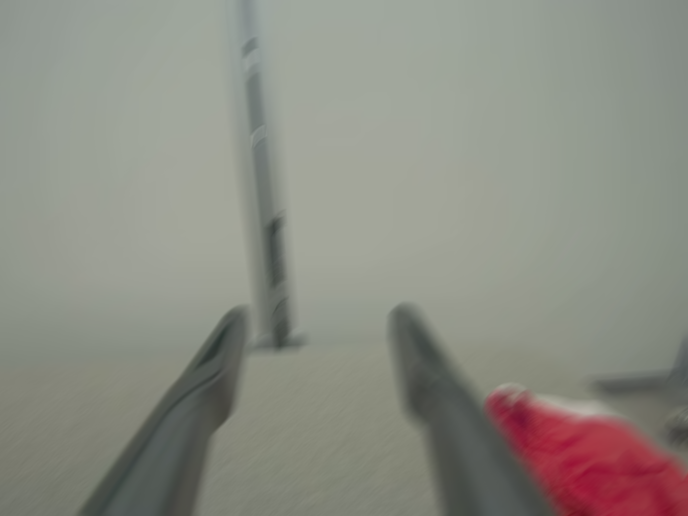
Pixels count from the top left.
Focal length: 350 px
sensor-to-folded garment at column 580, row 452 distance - 25.2 cm
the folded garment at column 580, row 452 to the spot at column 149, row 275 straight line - 71.9 cm
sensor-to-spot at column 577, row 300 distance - 80.8 cm
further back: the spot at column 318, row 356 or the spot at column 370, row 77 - the spot at column 370, row 77
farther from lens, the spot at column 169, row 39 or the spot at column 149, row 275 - the spot at column 149, row 275
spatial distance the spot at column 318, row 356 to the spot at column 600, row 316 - 71.6 cm
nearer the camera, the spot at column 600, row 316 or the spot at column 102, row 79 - the spot at column 102, row 79
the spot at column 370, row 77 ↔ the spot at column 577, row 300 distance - 64.4 cm
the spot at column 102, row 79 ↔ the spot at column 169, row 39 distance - 13.5 cm
